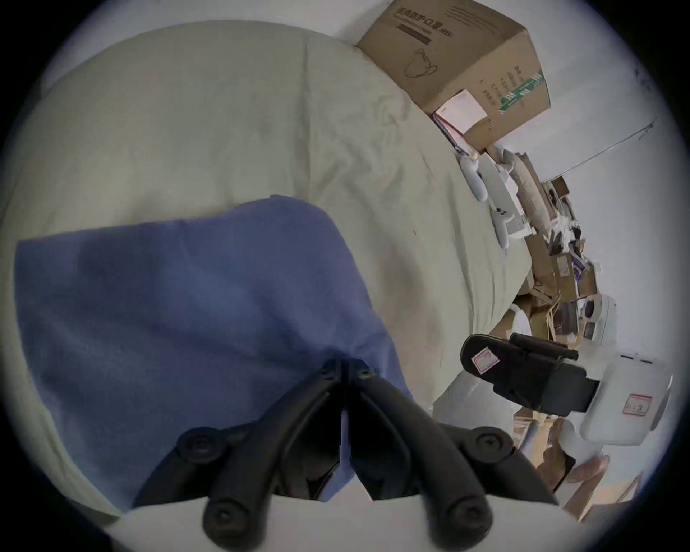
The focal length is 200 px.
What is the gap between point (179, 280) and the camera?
0.090 meters

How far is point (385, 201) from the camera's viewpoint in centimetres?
20.7

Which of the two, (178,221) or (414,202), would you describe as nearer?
(178,221)

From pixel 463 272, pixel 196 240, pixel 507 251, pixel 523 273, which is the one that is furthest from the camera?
pixel 523 273

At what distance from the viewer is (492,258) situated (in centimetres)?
34.3

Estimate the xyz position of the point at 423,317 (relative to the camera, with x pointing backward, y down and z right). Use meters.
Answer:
(-0.190, 0.040, 0.077)

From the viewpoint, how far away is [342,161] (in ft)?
0.630

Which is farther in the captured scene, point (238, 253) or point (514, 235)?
point (514, 235)

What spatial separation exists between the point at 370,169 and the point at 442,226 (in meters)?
0.127

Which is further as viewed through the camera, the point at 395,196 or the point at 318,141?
the point at 395,196

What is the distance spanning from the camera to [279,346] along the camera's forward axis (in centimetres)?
11.1

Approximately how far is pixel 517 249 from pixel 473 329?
0.511m

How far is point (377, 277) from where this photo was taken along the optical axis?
0.565 ft

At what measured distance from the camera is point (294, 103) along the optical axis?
0.187 m

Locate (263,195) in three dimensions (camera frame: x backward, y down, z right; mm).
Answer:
(-139, -62, -62)

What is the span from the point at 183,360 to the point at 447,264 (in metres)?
0.273

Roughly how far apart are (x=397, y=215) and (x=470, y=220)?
21.7 centimetres

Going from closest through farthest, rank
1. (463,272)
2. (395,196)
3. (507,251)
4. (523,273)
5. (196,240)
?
(196,240)
(395,196)
(463,272)
(507,251)
(523,273)

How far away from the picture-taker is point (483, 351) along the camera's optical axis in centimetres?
13.5

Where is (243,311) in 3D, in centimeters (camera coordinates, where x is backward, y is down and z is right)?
(-10.6, 2.0, -5.8)

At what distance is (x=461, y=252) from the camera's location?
26.4cm

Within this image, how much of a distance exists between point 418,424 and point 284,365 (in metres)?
0.082

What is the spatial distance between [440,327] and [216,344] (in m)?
0.202
